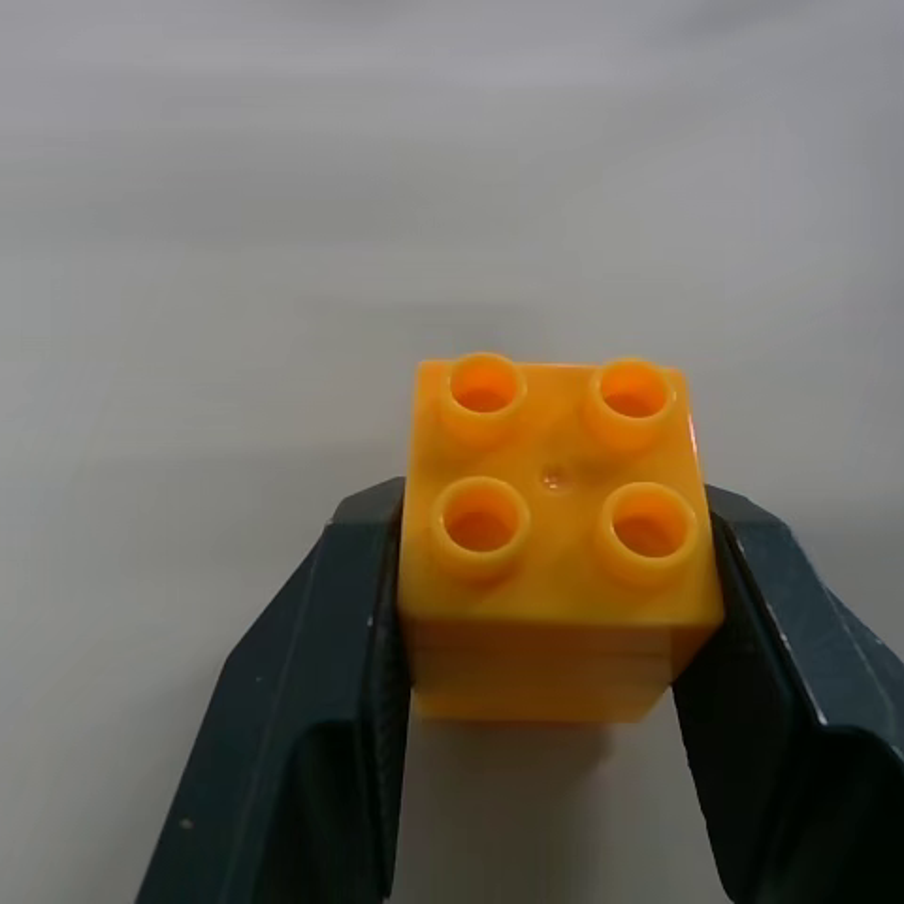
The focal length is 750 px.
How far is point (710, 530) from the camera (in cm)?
7.6
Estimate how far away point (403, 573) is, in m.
0.072
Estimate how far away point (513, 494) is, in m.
0.072
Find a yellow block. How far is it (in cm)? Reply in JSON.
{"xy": [560, 582], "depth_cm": 7.2}
